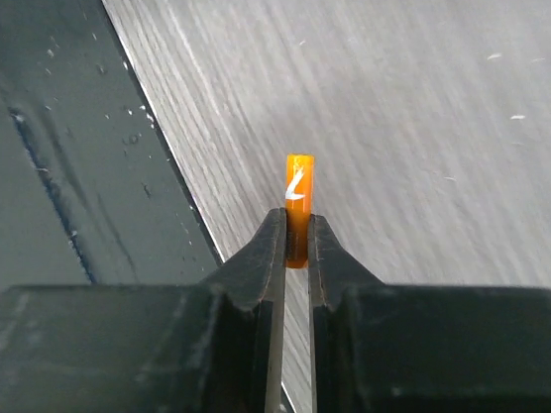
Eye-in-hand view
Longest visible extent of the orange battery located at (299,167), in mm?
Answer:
41 millimetres.
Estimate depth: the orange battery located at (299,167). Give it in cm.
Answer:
14.0 centimetres.
